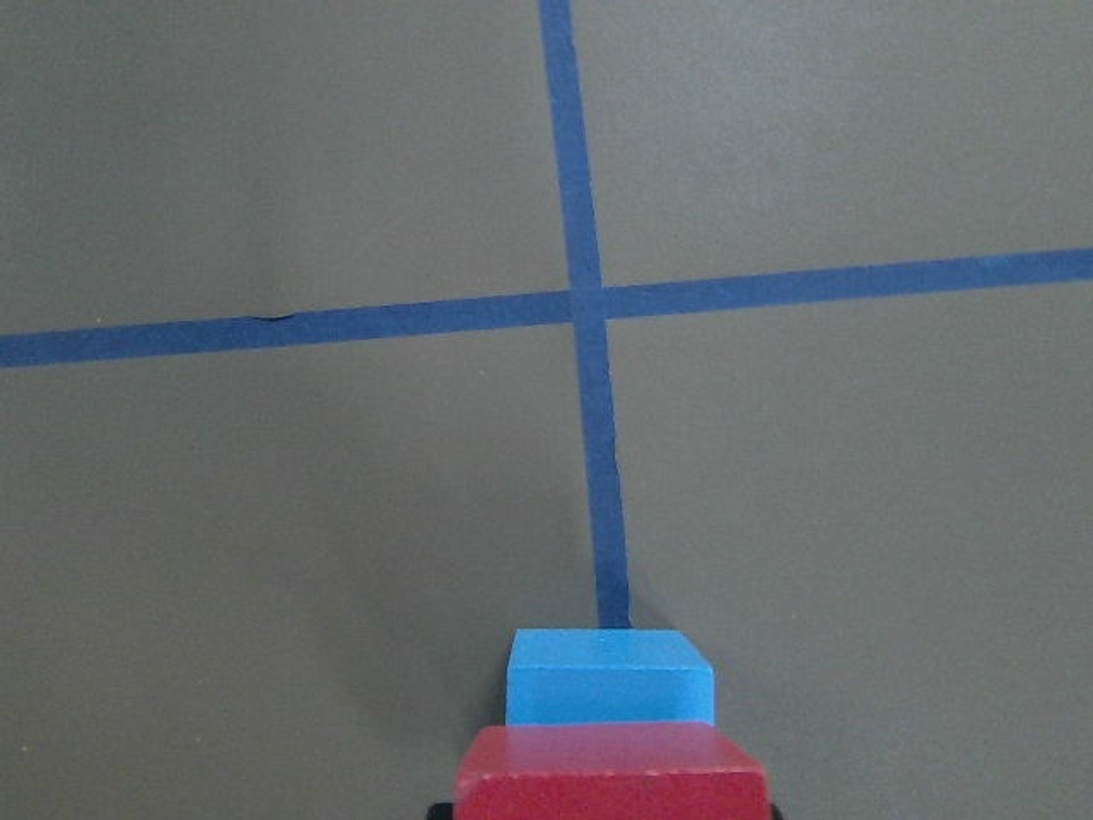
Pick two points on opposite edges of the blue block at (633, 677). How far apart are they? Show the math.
Actual size ~ 4.9 cm
Opposite edges: (506, 677), (713, 677)
Size in the image = 713 - 506 = 207 px
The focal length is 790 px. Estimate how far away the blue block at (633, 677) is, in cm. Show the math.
Depth = focal length * actual size / size in the image = 790 * 4.9 / 207 = 18.7 cm
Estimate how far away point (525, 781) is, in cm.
13.5
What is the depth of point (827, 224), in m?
0.247
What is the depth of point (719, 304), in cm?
24.4
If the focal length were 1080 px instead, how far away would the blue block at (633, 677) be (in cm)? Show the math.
Depth = focal length * actual size / size in the image = 1080 * 4.9 / 207 = 25.6 cm
